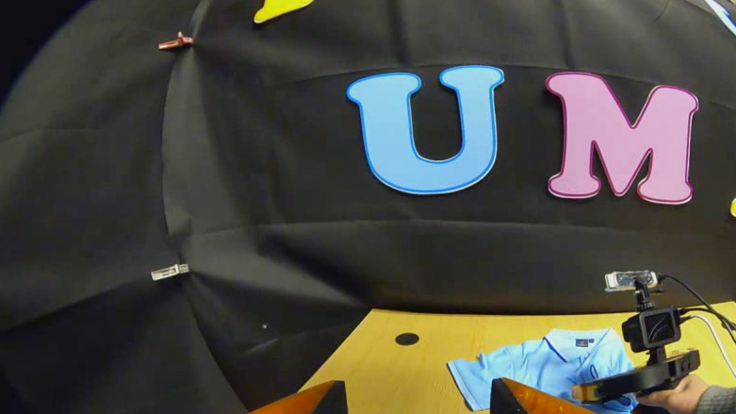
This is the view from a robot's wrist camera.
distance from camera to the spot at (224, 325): 0.678 meters
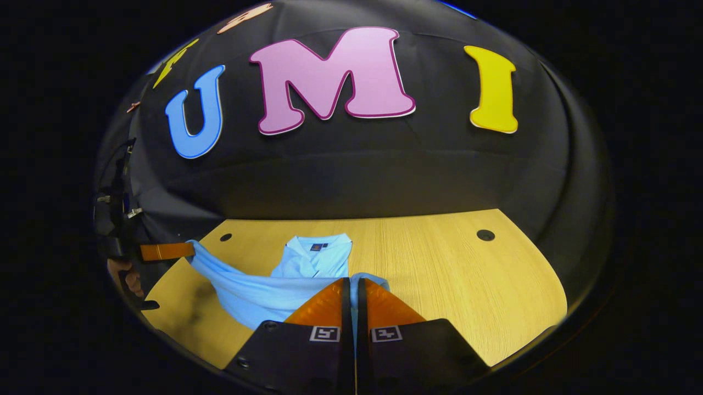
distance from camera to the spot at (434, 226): 0.419 meters
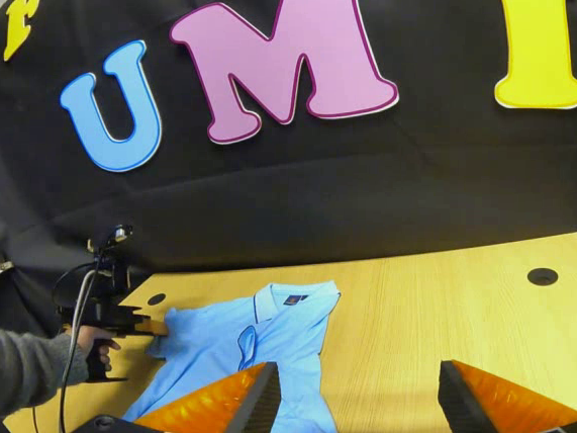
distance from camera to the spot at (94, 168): 0.672 meters
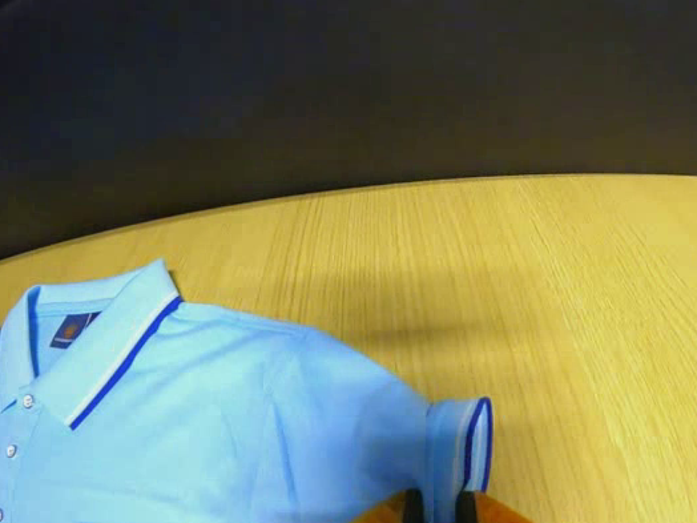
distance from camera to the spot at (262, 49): 0.229 meters
